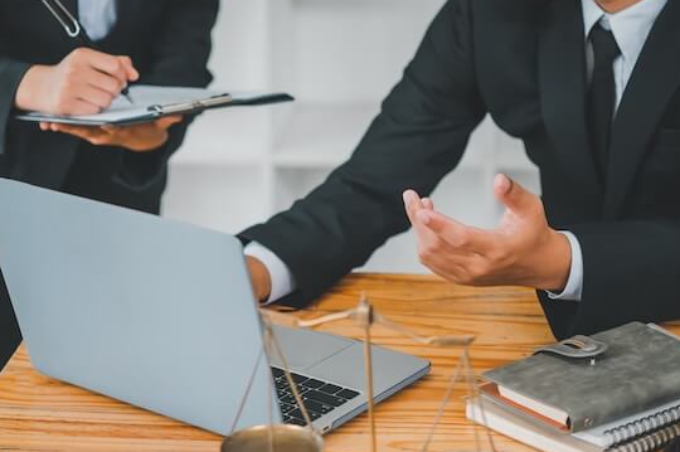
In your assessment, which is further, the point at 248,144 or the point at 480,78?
the point at 248,144

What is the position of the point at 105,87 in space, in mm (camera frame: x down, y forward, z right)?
(-201, 1721, -342)

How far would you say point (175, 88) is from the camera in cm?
182

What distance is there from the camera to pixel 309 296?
4.75 feet

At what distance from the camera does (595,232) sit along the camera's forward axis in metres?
1.38

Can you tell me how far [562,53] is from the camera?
1645 millimetres

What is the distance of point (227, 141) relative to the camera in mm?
2909

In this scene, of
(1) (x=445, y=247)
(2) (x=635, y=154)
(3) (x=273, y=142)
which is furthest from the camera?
(3) (x=273, y=142)

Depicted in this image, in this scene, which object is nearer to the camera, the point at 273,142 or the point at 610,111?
the point at 610,111

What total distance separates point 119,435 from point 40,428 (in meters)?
0.08

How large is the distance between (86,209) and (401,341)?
1.33 ft

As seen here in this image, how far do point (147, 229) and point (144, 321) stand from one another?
11 cm

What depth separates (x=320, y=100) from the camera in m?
3.17

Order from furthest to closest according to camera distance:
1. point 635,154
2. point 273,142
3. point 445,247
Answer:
point 273,142
point 635,154
point 445,247

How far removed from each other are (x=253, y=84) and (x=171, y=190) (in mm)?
406

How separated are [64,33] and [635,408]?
1202mm

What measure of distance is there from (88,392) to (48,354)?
0.06m

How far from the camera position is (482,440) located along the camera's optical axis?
3.61 ft

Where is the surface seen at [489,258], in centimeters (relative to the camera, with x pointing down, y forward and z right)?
(3, 126, 16)

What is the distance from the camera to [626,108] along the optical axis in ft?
5.18

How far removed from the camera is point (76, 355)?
3.85 feet

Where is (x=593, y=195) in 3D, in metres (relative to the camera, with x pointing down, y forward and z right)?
(-0.04, 1.67, 0.35)

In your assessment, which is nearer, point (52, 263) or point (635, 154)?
point (52, 263)
